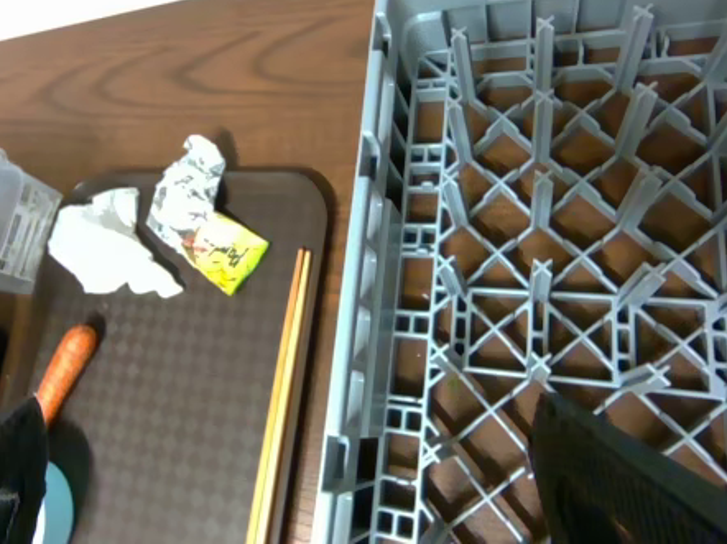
Right now, the carrot seen at <74, 352> is 43 cm from the gripper tips.
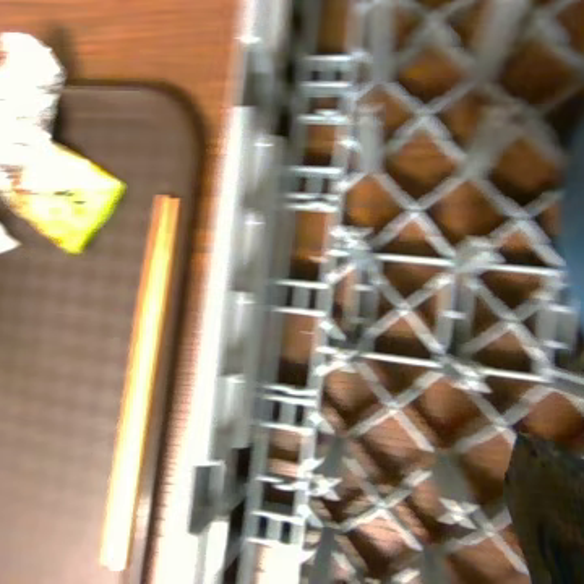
Right now, the brown tray seen at <4, 383> is 32 cm from the gripper tips.
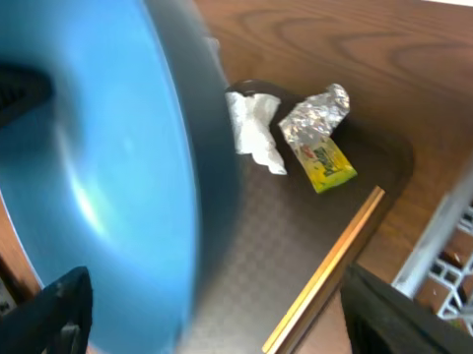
Right now, the brown tray seen at <293, 221> is 34 cm from the gripper tips.
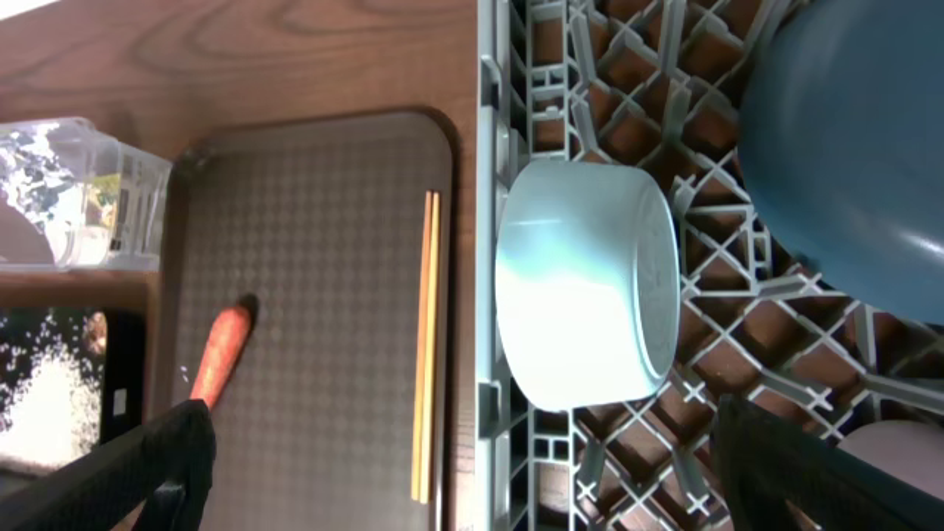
Right now, the carrot seen at <233, 319> is 39 cm from the gripper tips.
